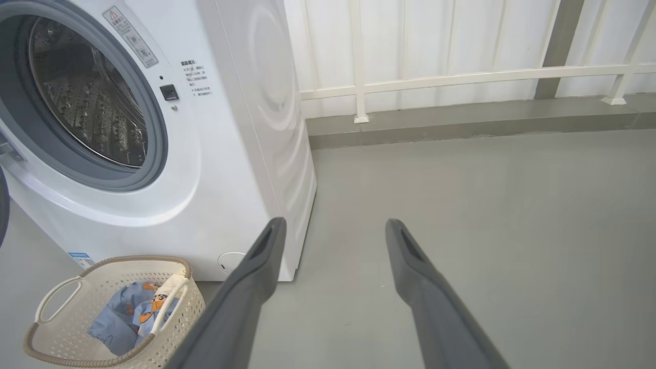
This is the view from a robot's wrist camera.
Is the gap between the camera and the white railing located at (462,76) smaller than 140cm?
Yes.
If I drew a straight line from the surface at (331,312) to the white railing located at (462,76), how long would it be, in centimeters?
103.1cm.
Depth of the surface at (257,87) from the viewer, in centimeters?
43.6cm.
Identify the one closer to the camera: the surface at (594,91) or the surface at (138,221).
The surface at (138,221).
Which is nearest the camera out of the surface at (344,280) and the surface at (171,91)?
The surface at (171,91).
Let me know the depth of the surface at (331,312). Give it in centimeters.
52.0cm.
